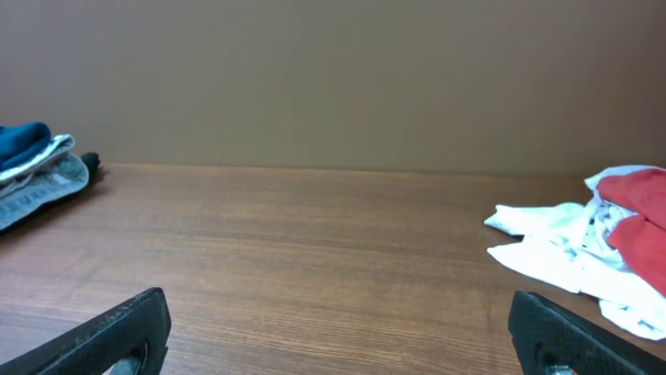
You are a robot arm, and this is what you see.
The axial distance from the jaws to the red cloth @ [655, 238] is 25 centimeters.
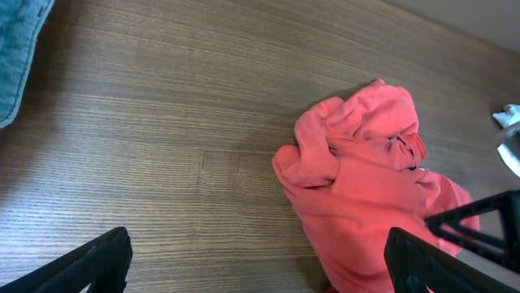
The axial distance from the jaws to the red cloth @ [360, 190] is 13 centimeters.
